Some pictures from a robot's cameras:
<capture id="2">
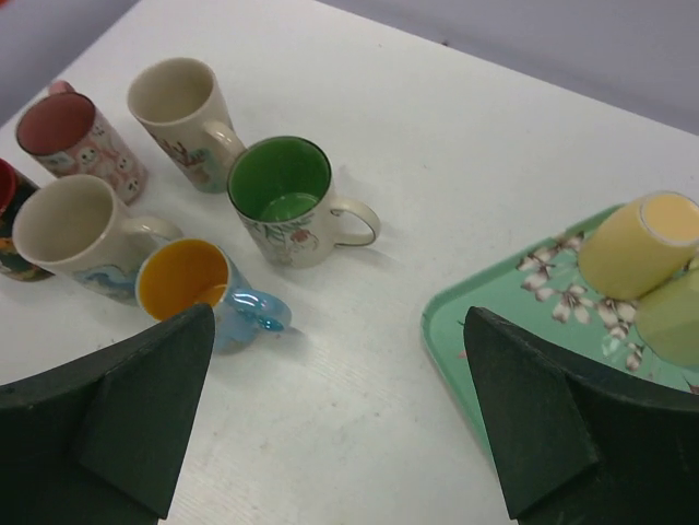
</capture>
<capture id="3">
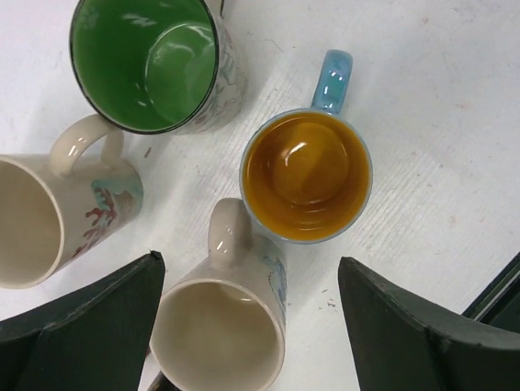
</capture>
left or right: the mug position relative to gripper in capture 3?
left

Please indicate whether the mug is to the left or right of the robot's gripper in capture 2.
left

